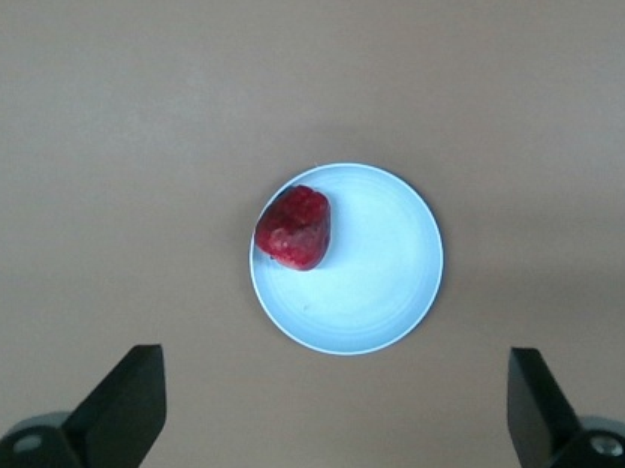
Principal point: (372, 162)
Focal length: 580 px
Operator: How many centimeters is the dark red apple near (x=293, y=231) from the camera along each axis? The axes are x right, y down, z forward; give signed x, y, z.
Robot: -7.3, 6.4, 54.2
